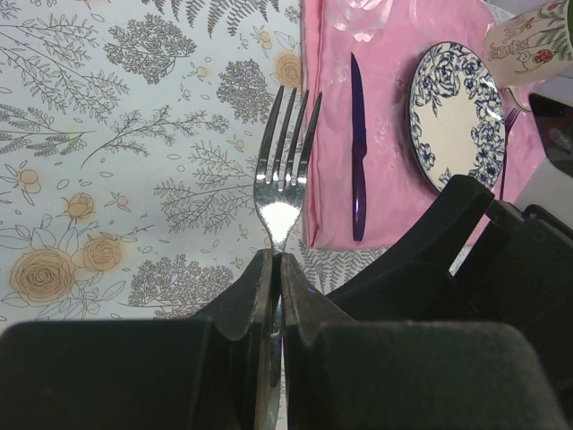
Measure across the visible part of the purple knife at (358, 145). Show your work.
True size ≈ 19.9 cm
Edges: (358, 66), (360, 240)
Size in pixels = √((360 − 358)² + (240 − 66)²) = 174 px
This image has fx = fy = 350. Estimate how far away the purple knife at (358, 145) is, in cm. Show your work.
Distance from the camera = focal length × true size ÷ size in pixels = 350 × 19.9 ÷ 174 = 40.0 cm
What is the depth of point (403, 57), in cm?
43.7
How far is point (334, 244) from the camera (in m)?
0.371
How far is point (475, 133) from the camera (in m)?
0.512
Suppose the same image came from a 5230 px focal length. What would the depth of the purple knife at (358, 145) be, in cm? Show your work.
Distance from the camera = focal length × true size ÷ size in pixels = 5230 × 19.9 ÷ 174 = 598.1 cm
